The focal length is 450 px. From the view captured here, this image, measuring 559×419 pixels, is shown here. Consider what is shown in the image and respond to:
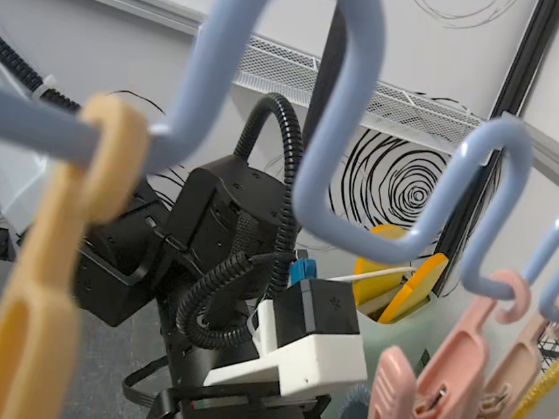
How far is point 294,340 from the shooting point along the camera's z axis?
0.655 ft

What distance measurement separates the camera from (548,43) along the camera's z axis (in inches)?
26.46

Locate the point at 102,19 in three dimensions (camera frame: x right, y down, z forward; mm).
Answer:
(-229, -238, 711)

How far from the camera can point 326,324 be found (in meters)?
0.195

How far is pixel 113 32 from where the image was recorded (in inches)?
28.21

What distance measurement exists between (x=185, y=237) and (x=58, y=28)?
54.2 centimetres

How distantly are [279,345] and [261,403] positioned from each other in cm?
5.1

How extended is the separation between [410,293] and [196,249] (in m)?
0.349

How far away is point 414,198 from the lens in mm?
806

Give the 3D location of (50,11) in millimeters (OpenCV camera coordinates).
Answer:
(-293, -242, 710)

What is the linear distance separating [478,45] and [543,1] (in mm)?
114

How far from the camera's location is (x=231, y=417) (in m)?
0.228

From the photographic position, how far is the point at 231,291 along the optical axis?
265mm

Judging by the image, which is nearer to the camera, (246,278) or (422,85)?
(246,278)

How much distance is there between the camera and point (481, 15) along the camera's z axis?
68.7 centimetres
